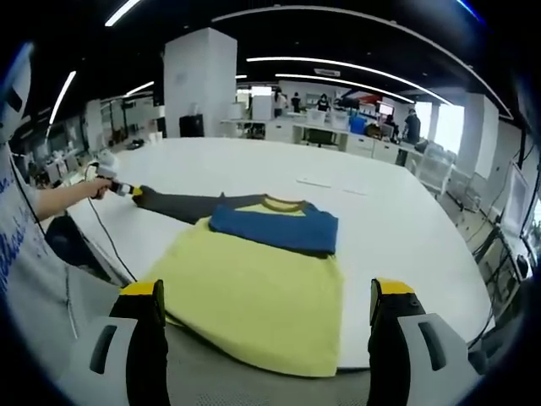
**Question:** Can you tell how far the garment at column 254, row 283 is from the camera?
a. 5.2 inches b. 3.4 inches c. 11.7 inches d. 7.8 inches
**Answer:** c

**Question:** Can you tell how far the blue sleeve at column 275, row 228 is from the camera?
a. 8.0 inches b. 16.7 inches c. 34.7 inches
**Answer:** b

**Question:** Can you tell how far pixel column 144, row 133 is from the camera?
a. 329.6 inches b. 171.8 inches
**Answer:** b

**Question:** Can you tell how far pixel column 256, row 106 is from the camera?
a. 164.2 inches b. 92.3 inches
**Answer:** b

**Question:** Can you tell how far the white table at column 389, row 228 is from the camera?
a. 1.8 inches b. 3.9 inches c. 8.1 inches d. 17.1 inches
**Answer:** d

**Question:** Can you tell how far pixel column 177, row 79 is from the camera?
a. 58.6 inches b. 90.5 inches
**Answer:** b

